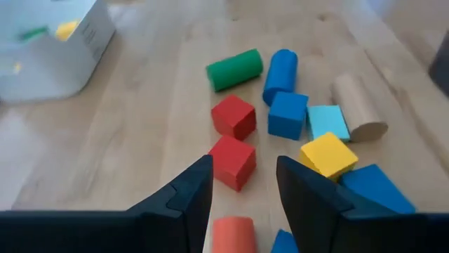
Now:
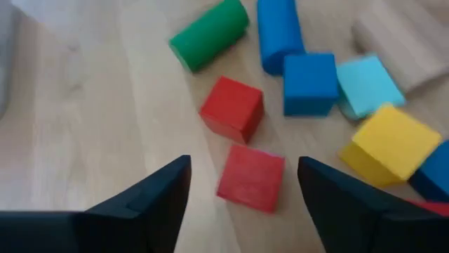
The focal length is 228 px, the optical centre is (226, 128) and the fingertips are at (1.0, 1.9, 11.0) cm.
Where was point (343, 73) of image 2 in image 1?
[312, 111]
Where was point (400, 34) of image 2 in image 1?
[355, 95]
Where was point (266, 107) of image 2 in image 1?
[258, 124]
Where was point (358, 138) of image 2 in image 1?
[305, 147]
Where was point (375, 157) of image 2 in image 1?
[311, 161]
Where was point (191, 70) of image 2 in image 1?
[215, 90]
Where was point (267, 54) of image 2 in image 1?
[266, 88]
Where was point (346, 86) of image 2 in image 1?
[312, 119]
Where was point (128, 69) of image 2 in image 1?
[174, 80]
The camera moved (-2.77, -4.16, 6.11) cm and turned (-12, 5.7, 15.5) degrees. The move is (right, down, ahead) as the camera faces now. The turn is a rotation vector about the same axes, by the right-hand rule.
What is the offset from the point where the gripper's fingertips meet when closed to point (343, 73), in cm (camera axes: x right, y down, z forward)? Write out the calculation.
In image 1: (312, 111)
Lens distortion: small
Corrected for the turn = (312, 111) rotated by (12, -5.7, -15.5) degrees = (276, 43)
Parallax in x = 276 − 343 = -67 px
Pixels from centre = 276 − 226 = 50 px
Depth = (focal length × move right − pixels from centre × move ahead) / parallax = (228 × (-2.77) − 50 × 6.11) / (-67) = (-631.56 − 305.5) / (-67) = -937.06 / (-67) = 14.0 cm
Right of the camera = (x − centre x) × depth / focal length = (343 − 226) × 14.0 / 228 = 7.2 cm
Down from the camera = (y − centre y) × depth / focal length = (73 − 128) × 14.0 / 228 = -3.4 cm
From the fingertips = (right, down, depth) − fingertips = (7.2, -3.4, 14.0) − (1.0, 1.9, 11.0) = (6.2, -5.3, 3.0) cm
Between the fingers? no
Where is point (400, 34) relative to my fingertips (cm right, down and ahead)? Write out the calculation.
In image 1: (355, 95)
Lens distortion: small
Corrected for the turn = (355, 95) rotated by (12, -5.7, -15.5) degrees = (314, 16)
Parallax in x = 314 − 400 = -86 px
Pixels from centre = 314 − 226 = 88 px
Depth = (focal length × move right − pixels from centre × move ahead) / parallax = (228 × (-2.77) − 88 × 6.11) / (-86) = (-631.56 − 537.68) / (-86) = -1169.24 / (-86) = 13.6 cm
Right of the camera ≈ 10.5 cm
Down from the camera ≈ -5.7 cm
From the fingertips = (right, down, depth) − fingertips = (10.5, -5.7, 13.6) − (1.0, 1.9, 11.0) = (9.5, -7.6, 2.6) cm
Between the fingers? no
